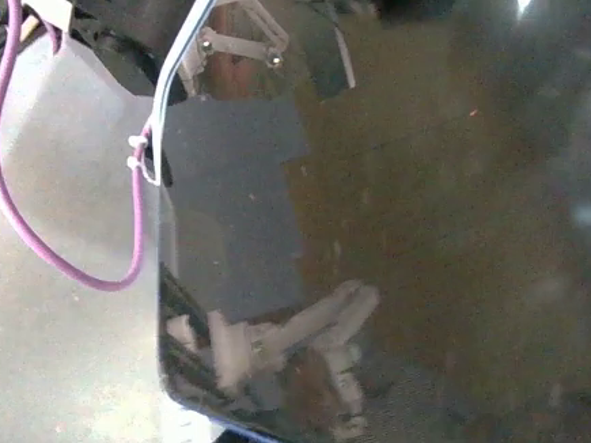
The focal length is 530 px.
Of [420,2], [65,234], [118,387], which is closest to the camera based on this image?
[420,2]

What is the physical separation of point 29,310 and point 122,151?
0.173 m

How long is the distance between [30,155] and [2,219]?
3.09 inches

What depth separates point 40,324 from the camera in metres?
0.491

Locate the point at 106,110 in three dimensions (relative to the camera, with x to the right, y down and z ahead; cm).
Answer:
(-19.6, -11.5, 57.2)

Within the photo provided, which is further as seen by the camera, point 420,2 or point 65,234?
point 65,234

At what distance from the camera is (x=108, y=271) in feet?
1.534

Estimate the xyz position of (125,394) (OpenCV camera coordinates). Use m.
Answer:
(-0.127, 0.130, 0.400)

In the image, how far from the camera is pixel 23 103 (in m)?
0.683

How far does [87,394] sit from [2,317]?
16.7cm

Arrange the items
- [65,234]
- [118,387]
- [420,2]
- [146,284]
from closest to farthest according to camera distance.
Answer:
[420,2]
[118,387]
[146,284]
[65,234]

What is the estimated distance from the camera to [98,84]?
1.972 feet

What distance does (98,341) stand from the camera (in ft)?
1.442

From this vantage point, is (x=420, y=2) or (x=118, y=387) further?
(x=118, y=387)

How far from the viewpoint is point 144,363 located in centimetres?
40.2

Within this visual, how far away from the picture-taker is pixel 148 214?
463 mm

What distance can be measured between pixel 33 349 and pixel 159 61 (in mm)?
293

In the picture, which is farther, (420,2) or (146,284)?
(146,284)

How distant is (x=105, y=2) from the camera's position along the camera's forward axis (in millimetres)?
325

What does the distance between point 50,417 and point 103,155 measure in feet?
0.813

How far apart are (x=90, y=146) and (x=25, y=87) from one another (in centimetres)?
21.0

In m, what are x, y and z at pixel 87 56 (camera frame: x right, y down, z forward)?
(-0.239, -0.191, 0.640)

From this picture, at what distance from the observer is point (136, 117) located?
1.756 ft
